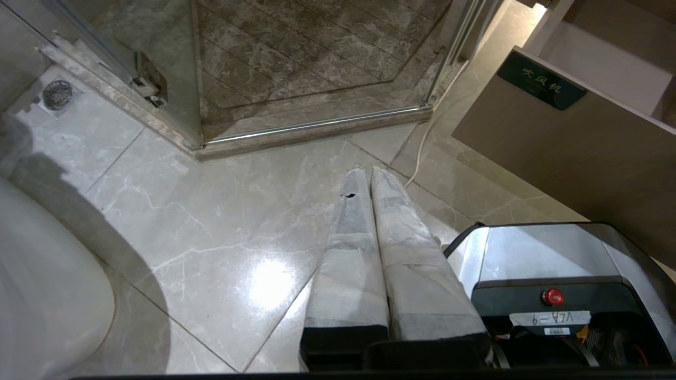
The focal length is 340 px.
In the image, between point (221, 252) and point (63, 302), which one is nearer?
point (63, 302)

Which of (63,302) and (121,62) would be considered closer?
(121,62)

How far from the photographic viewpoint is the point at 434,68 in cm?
84.8

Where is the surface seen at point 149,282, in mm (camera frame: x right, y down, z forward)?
(-405, 195, 741)

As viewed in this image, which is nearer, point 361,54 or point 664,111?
point 664,111

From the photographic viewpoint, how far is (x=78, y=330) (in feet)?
2.074

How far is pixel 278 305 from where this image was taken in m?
0.723

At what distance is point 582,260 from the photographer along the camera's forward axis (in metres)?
0.512

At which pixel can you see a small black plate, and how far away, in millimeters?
(541, 87), 414 millimeters

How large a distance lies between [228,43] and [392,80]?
43.3 cm

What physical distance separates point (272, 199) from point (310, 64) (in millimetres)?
360

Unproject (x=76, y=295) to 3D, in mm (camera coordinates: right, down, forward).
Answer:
(-489, 196, 642)

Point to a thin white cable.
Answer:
(419, 153)

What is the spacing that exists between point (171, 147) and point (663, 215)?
934mm

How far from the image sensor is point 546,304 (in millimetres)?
501

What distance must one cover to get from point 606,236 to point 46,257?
0.959 metres

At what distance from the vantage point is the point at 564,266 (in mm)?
511

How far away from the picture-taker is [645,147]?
39.9cm

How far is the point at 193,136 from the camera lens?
0.750 meters
